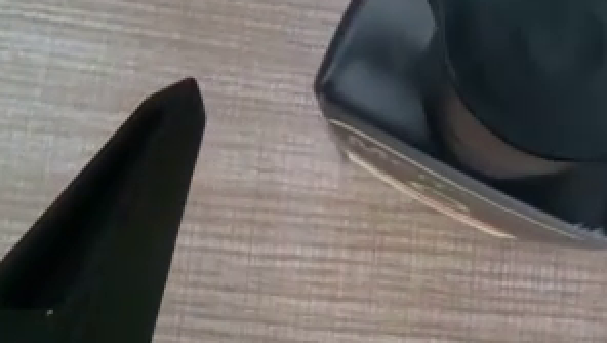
i need the depth for the spot at (417, 290) 8.2 inches
The spot at (589, 325) — depth? 7.9 inches
distance camera the spot at (247, 89) 8.5 inches
Please compute the straight-line distance between the spot at (91, 136) and the spot at (405, 251). 4.1 inches
Distance from camera to the spot at (363, 292): does it exceed 5.3 inches? True or false? true
How far into the scene is the spot at (329, 294), counting from the camera? 8.3 inches
How far away does the spot at (405, 251) sit from the point where this was shot? 8.2 inches
